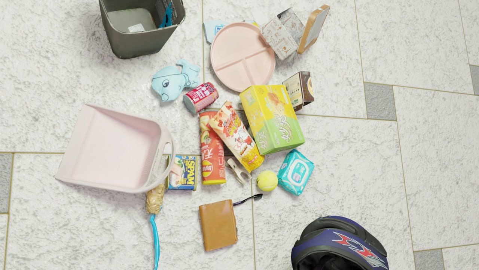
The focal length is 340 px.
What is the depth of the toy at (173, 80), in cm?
102.8
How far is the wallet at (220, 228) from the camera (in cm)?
100.3
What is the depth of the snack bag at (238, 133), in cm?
103.4
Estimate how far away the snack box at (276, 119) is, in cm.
108.3
